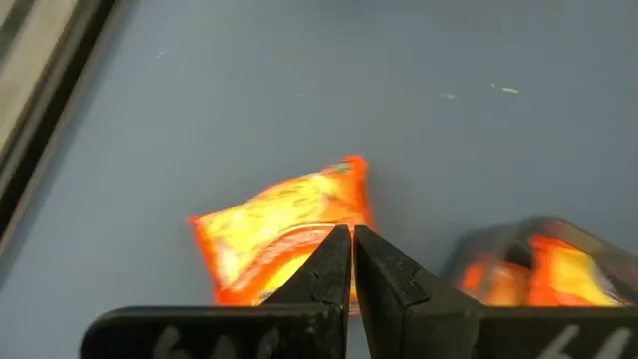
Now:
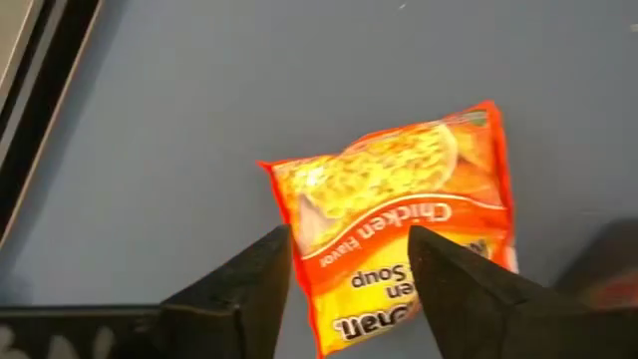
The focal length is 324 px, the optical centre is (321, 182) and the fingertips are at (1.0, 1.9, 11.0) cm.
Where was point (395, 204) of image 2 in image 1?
[285, 235]
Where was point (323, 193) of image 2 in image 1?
[234, 235]
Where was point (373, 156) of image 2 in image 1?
[266, 202]
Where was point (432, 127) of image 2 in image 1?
[310, 177]
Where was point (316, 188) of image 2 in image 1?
[229, 232]
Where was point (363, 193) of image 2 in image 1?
[263, 230]
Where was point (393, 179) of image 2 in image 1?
[282, 218]
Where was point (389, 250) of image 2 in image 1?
[282, 271]
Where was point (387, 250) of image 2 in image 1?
[281, 272]
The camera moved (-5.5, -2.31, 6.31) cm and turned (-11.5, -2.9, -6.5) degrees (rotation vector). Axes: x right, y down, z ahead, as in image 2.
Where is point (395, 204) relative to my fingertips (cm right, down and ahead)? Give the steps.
Same point in image 1: (285, 235)
Lens distortion: small
Without the rotation = (285, 235) rotated by (11.5, 2.9, 6.5) degrees = (300, 166)
Shift in x = 300 - 395 = -95 px
Pixels from centre = 300 - 321 = -21 px
Depth = (focal length × move right - pixels from centre × move ahead) / shift = (324 × (-5.5) - (-21) × 6.31) / (-95) = (-1782 - (-132.51)) / (-95) = -1649.49 / (-95) = 17.4 cm
Right of the camera = (x - centre x) × depth / focal length = (395 - 321) × 17.4 / 324 = 4.0 cm
Down from the camera = (y - centre y) × depth / focal length = (204 - 182) × 17.4 / 324 = 1.2 cm
From the fingertips = (right, down, depth) - fingertips = (4.0, 1.2, 17.4) - (1.0, 1.9, 11.0) = (3.0, -0.7, 6.4) cm
Between the fingers? no
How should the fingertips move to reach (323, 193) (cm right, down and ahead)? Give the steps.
Same point in image 1: (234, 235)
Lens distortion: small
Without the rotation = (234, 235) rotated by (11.5, 2.9, 6.5) degrees = (250, 160)
Shift in x = 250 - 323 = -73 px
Pixels from centre = 250 - 321 = -71 px
Depth = (focal length × move right - pixels from centre × move ahead) / shift = (324 × (-5.5) - (-71) × 6.31) / (-73) = (-1782 - (-448.01)) / (-73) = -1333.99 / (-73) = 18.3 cm
Right of the camera = (x - centre x) × depth / focal length = (323 - 321) × 18.3 / 324 = 0.1 cm
Down from the camera = (y - centre y) × depth / focal length = (193 - 182) × 18.3 / 324 = 0.6 cm
From the fingertips = (right, down, depth) - fingertips = (0.1, 0.6, 18.3) - (1.0, 1.9, 11.0) = (-0.9, -1.3, 7.3) cm
Between the fingers? no
